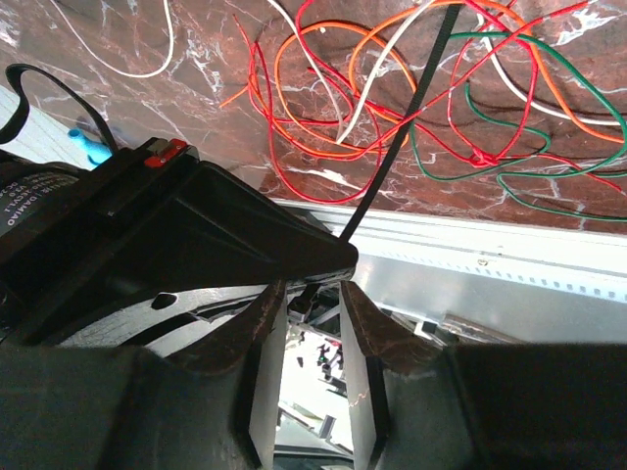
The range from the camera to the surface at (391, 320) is 0.097m.
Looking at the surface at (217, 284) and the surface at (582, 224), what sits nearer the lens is the surface at (217, 284).
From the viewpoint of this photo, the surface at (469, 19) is 0.162m away.
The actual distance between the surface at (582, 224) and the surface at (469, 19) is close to 0.184m.
